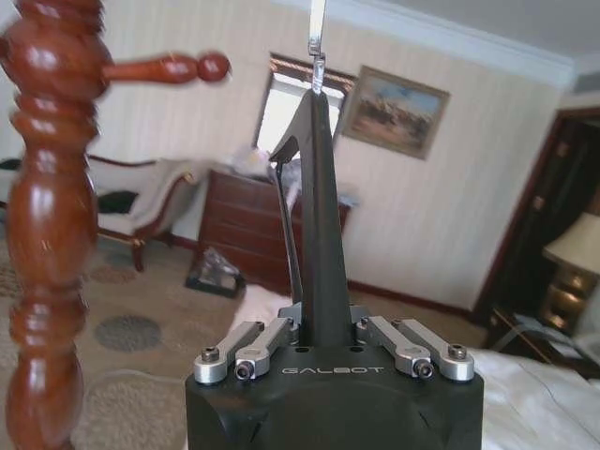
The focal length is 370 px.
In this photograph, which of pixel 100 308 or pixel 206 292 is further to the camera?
pixel 206 292

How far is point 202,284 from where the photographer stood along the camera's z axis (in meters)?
2.84

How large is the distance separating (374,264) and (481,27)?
2.22 metres

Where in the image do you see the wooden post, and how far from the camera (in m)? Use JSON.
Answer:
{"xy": [46, 216], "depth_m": 0.358}

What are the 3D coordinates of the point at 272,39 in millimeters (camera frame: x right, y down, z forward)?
(-251, -1618, 3128)

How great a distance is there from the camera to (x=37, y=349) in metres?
0.41

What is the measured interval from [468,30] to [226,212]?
2523 mm

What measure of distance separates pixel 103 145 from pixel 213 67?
11.592ft

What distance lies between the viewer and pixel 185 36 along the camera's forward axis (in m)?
3.13

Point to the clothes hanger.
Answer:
[315,201]

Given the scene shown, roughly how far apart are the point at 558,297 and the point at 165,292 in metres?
2.62

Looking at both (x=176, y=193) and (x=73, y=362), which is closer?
(x=73, y=362)

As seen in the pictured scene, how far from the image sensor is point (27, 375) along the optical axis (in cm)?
41.8

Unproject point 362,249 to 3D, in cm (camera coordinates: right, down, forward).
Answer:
(58.8, 19.4, 360.1)

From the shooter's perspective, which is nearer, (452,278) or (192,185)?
(192,185)

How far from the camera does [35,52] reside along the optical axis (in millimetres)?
312

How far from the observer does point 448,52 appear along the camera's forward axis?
3.15m

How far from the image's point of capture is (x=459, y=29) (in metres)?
3.07

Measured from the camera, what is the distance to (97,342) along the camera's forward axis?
198.1 centimetres
